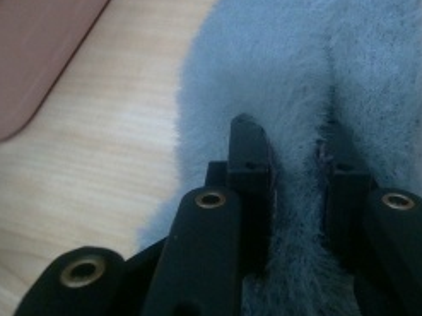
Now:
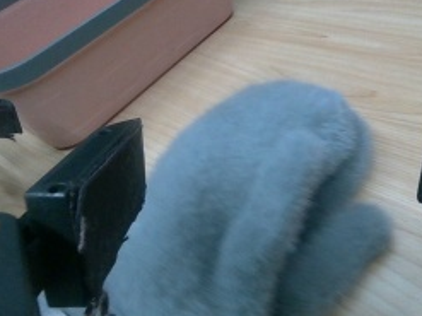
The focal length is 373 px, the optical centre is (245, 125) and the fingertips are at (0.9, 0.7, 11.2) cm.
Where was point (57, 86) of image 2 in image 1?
out of view
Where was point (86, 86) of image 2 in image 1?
[7, 52]
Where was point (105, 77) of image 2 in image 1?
[28, 36]
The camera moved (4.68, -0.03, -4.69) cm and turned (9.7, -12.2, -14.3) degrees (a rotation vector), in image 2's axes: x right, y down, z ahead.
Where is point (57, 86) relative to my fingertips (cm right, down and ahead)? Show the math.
In image 1: out of view, so can't triangulate
Depth ≈ 28.5 cm
Right of the camera ≈ -14.5 cm
Down from the camera ≈ -3.1 cm
From the fingertips = (right, down, depth) - fingertips = (-14.5, -3.1, 28.5) - (0.9, 0.7, 11.2) = (-15.4, -3.8, 17.3) cm
Between the fingers? no
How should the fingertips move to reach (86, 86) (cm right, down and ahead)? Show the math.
In image 1: (7, 52)
Lens distortion: small
Without the rotation = (7, 52) rotated by (-9.7, 12.2, 14.3) degrees = (125, 79)
Shift in x = 125 - 86 = 39 px
Pixels from centre = 125 - 245 = -120 px
Depth = (focal length × move right - pixels from centre × move ahead) / shift = (373 × 4.68 - (-120) × (-4.69)) / 39 = (1745.64 - 562.8) / 39 = 1182.84 / 39 = 30.3 cm
Right of the camera = (x - centre x) × depth / focal length = (86 - 245) × 30.3 / 373 = -12.9 cm
Down from the camera = (y - centre y) × depth / focal length = (86 - 125) × 30.3 / 373 = -3.2 cm
From the fingertips = (right, down, depth) - fingertips = (-12.9, -3.2, 30.3) - (0.9, 0.7, 11.2) = (-13.8, -3.9, 19.1) cm
Between the fingers? no
